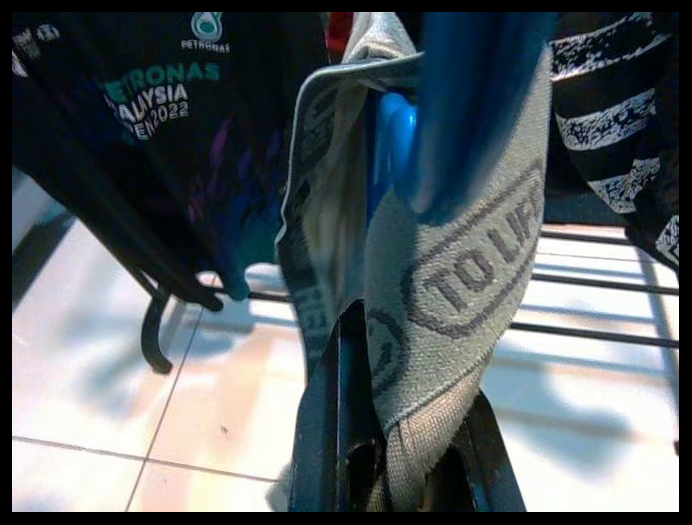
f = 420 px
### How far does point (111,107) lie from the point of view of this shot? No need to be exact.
45cm.

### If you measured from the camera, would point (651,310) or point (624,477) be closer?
Point (624,477).

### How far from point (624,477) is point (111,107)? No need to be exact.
94cm.

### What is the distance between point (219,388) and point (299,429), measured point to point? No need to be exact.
84cm.

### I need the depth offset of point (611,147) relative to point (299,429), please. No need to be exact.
27cm.

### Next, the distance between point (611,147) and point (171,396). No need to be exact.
84cm.

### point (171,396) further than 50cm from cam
Yes.

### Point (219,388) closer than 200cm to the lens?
Yes.

